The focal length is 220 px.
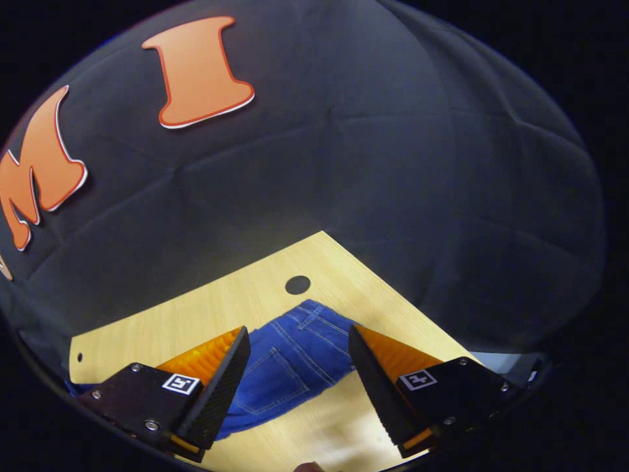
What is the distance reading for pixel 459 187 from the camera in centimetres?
42.8

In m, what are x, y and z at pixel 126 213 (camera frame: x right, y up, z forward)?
(-0.339, 0.051, 0.261)

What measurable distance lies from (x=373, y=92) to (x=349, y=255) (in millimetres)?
431

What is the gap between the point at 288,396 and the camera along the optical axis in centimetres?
20.2

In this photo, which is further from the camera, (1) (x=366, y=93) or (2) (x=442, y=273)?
(2) (x=442, y=273)

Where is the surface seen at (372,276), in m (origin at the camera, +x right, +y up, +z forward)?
(0.117, -0.089, 0.396)

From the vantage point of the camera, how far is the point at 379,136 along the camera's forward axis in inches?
16.59

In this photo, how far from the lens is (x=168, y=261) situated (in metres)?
0.371

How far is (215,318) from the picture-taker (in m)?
0.376

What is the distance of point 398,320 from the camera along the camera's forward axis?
291 millimetres

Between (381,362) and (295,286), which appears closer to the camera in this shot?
(381,362)

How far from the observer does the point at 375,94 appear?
1.135 ft

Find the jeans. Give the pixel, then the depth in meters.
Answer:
(291, 367), 0.246 meters

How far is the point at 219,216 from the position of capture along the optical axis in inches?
14.87

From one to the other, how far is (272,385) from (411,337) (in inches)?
8.61

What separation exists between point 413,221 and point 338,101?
39.5 cm

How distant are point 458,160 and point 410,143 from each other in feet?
0.429

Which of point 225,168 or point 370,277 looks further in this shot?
point 370,277
